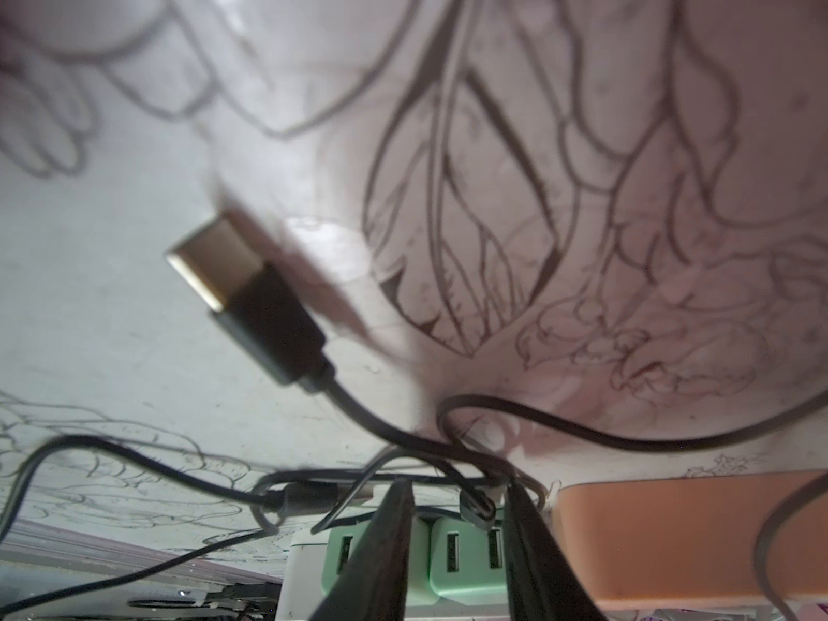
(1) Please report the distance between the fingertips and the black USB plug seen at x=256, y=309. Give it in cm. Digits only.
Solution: 7
